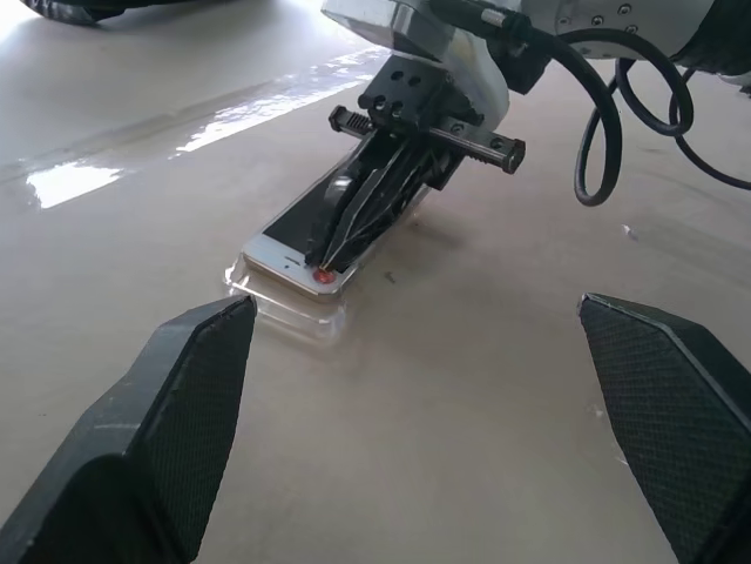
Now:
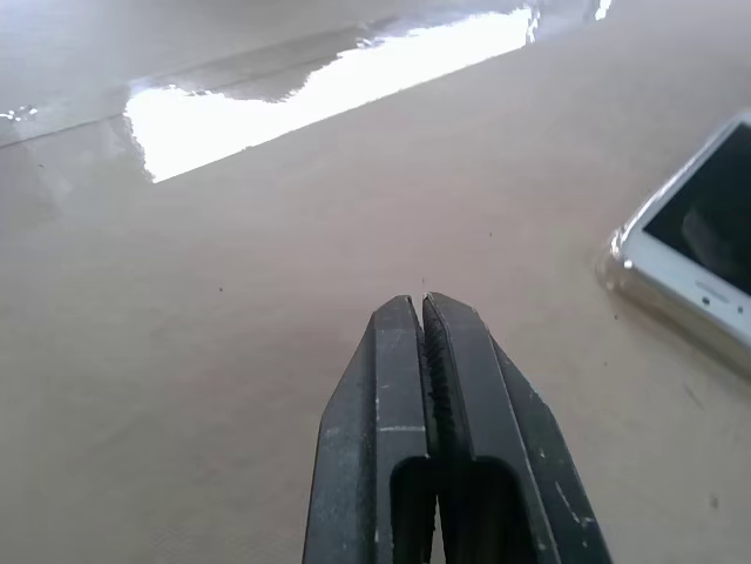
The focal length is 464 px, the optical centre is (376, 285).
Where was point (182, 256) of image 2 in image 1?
[31, 241]
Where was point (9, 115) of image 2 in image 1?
out of view
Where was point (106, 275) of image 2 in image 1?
out of view
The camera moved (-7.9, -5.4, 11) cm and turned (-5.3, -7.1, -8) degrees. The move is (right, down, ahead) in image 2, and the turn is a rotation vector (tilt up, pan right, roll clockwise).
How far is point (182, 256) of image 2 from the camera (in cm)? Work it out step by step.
Same point in image 1: (31, 241)
Lens distortion: small
Without the rotation = (31, 241) rotated by (5.3, 7.1, 8) degrees = (120, 161)
Shift in y = 161 - 256 = -95 px
Pixels from centre = 161 - 285 = -124 px
Depth = (focal length * move down - pixels from centre * move ahead) / shift = (464 * (-5.4) - (-124) * 11) / (-95) = (-2505.6 - (-1364)) / (-95) = -1141.6 / (-95) = 12.0 cm
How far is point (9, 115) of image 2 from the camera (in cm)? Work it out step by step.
Same point in image 1: out of view, so can't triangulate
Depth: about 14.6 cm
